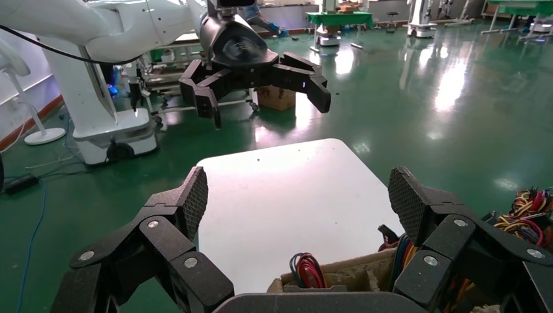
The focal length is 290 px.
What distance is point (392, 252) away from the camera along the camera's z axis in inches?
13.81

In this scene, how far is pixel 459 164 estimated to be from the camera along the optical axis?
204.4 cm

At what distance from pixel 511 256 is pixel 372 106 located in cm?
300.0

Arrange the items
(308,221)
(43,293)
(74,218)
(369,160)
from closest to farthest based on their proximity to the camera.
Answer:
(308,221)
(43,293)
(74,218)
(369,160)

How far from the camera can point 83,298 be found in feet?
0.234

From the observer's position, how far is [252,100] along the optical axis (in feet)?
9.931

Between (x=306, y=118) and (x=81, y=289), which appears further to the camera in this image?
(x=306, y=118)

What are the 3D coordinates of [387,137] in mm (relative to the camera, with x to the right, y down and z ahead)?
(913, -181, 2381)

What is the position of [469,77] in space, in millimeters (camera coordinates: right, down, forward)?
(2393, -1027, 3518)

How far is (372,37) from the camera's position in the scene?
5.599 meters

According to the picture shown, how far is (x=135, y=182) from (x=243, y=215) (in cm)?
154.0

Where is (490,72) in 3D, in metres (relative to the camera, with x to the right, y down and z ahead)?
(2.750, -1.124, 3.644)

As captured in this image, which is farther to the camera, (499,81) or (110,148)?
(499,81)

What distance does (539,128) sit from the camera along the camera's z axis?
2427 mm

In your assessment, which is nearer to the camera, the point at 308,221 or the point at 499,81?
the point at 308,221

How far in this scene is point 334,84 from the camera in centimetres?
348.4

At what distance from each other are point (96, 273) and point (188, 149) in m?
2.367

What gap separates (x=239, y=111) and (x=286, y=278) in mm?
2687

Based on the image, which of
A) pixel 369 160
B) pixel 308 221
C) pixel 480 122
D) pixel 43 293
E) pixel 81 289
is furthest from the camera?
pixel 480 122

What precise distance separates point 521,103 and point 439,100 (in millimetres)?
776

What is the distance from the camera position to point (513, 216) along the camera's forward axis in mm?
365

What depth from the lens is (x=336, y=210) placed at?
2.496ft

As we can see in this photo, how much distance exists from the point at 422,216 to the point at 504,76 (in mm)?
4501
